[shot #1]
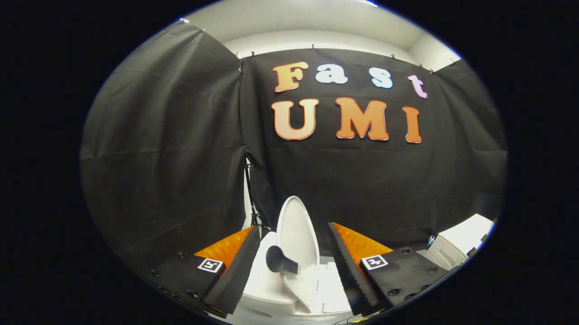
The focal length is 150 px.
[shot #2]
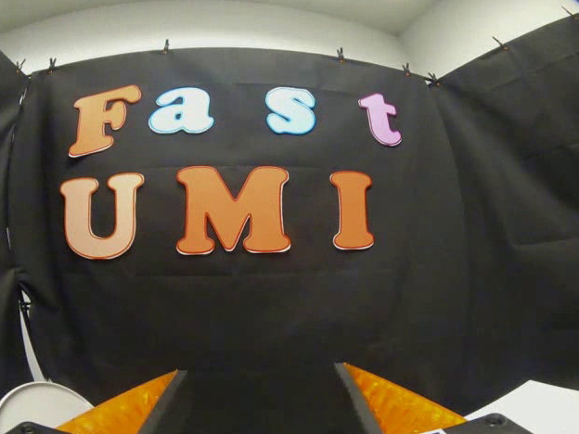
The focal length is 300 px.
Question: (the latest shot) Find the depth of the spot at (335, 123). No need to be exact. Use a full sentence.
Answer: The camera sees the spot at (335, 123) at a depth of 122 centimetres.

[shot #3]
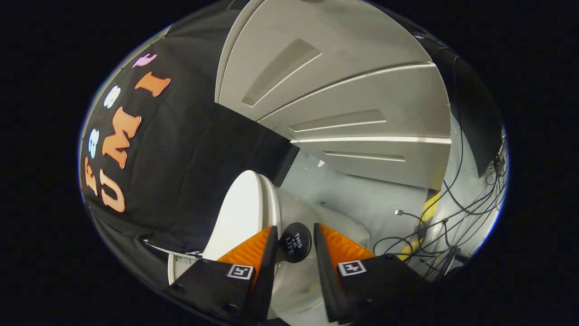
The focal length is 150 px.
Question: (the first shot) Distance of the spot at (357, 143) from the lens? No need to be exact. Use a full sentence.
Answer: The estimated depth of the spot at (357, 143) from the camera is 98 centimetres.

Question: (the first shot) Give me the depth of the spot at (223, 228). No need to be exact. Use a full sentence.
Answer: The spot at (223, 228) lies at roughly 89 centimetres from the camera.

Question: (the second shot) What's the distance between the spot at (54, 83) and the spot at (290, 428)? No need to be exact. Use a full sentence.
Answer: The distance from the spot at (54, 83) to the spot at (290, 428) is 217 centimetres.

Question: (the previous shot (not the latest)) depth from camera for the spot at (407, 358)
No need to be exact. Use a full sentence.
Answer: The spot at (407, 358) has a depth from the camera of 108 centimetres.

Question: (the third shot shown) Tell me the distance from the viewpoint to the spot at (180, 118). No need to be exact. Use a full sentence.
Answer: Judging by eye, the spot at (180, 118) is 57 centimetres from the camera.

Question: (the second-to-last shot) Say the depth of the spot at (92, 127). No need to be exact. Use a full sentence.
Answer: The distance between the lens and the spot at (92, 127) is 102 centimetres.

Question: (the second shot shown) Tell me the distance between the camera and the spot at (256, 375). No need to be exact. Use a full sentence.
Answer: The spot at (256, 375) has a depth from the camera of 99 centimetres.

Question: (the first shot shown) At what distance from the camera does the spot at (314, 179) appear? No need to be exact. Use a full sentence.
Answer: In camera coordinates, the spot at (314, 179) has a depth of 112 centimetres.

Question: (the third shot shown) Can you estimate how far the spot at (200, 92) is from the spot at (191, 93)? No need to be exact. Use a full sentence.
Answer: Between the spot at (191, 93) and the spot at (200, 92), the distance is 5 centimetres.

